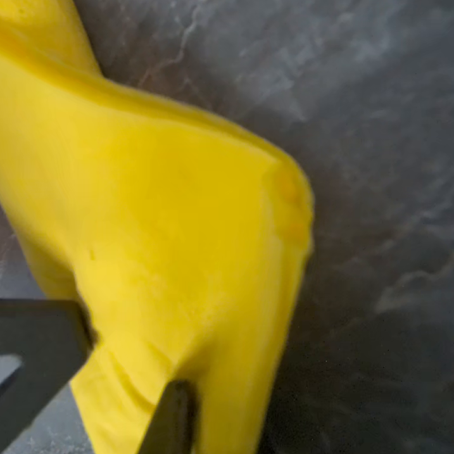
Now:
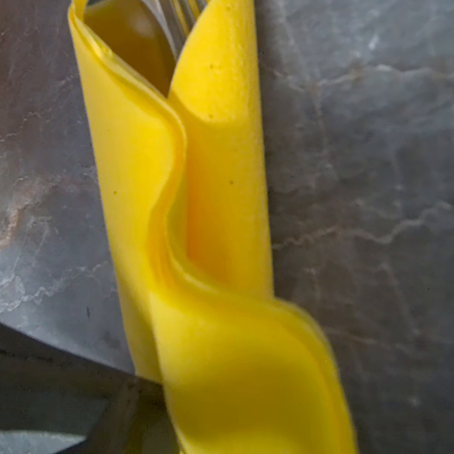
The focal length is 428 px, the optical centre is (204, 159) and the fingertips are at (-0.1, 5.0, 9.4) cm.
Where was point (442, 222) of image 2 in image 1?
[206, 14]
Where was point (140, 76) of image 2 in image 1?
out of view
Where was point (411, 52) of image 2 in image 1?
out of view
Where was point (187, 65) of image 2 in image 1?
out of view
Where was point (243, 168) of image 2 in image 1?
[64, 45]
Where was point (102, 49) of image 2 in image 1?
out of view
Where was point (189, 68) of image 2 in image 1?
out of view
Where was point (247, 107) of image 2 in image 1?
out of view
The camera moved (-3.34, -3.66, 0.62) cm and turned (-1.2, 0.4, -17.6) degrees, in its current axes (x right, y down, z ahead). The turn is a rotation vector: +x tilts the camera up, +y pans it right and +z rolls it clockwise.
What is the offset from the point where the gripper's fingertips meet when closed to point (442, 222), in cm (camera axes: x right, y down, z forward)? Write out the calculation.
Same point in image 1: (206, 14)
Lens distortion: small
Without the rotation = (206, 14) rotated by (1.2, -0.4, 17.6) degrees = (248, 11)
Parallax in y = 11 - 222 = -211 px
Pixels from centre = 11 - 159 = -148 px
Depth = (focal length * move down - pixels from centre * move ahead) / parallax = (428 * (-3.66) - (-148) * 0.62) / (-211) = (-1566.48 - (-91.76)) / (-211) = -1474.72 / (-211) = 7.0 cm
Right of the camera = (x - centre x) * depth / focal length = (442 - 204) * 7.0 / 428 = 3.9 cm
Down from the camera = (y - centre y) * depth / focal length = (222 - 159) * 7.0 / 428 = 1.0 cm
From the fingertips = (right, down, depth) - fingertips = (3.9, 1.0, 7.0) - (-0.1, 5.0, 9.4) = (4.0, -4.0, -2.4) cm
Would closing now pinch that exact spot? no
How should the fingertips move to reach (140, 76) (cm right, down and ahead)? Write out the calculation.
Same point in image 1: out of view, so can't triangulate
Depth: about 10.2 cm
Right of the camera = (x - centre x) * depth / focal length = (140 - 204) * 10.2 / 428 = -1.5 cm
Down from the camera = (y - centre y) * depth / focal length = (76 - 159) * 10.2 / 428 = -2.0 cm
From the fingertips = (right, down, depth) - fingertips = (-1.5, -2.0, 10.2) - (-0.1, 5.0, 9.4) = (-1.4, -7.0, 0.8) cm
Would closing now pinch that exact spot? no
